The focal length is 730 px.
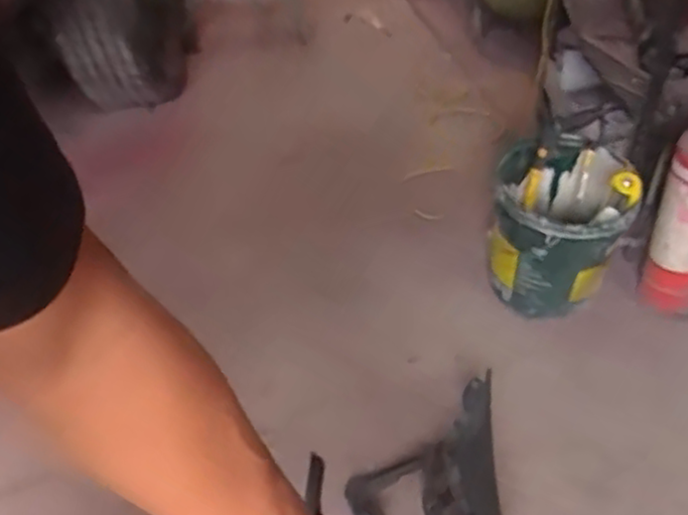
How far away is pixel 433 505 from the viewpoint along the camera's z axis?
3.901 ft

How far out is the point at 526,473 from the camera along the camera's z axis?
1353 millimetres

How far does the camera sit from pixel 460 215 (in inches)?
72.51

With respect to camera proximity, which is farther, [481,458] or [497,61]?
[497,61]

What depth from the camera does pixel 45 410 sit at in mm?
375

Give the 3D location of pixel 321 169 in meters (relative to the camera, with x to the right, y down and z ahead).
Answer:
(-0.060, -0.256, 2.226)

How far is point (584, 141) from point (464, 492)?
797 millimetres

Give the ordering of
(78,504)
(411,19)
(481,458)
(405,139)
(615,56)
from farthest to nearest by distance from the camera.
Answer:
(411,19) > (405,139) > (615,56) > (78,504) > (481,458)

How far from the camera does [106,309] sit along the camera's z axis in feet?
1.150

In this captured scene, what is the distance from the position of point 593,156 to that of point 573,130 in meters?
0.070

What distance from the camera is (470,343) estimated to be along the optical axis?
1.528 m

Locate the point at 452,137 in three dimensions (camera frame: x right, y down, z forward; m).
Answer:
(0.311, -0.337, 2.094)

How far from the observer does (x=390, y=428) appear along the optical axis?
145.1cm

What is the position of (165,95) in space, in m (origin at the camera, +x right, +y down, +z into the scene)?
(-0.529, -0.480, 2.352)

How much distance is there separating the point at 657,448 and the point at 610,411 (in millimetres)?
121

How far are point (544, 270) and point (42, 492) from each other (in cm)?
106.1

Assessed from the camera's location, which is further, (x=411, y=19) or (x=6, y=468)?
(x=411, y=19)

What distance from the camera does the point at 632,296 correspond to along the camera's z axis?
1.592 m

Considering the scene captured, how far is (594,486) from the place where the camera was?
4.336 feet

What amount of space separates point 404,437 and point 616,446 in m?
0.424

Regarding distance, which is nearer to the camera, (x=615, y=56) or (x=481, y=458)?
(x=481, y=458)

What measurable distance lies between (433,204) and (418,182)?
0.115m

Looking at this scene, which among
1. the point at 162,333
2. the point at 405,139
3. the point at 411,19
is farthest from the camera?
the point at 411,19
